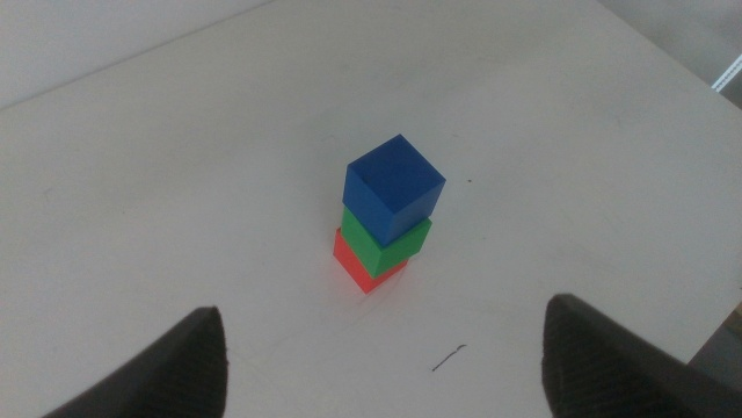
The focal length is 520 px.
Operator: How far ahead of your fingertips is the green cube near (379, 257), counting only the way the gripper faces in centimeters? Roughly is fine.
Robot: 27
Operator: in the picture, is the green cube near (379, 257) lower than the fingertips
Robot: no
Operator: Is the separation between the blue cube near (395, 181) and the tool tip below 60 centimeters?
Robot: yes
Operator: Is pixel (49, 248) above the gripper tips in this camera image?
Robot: yes
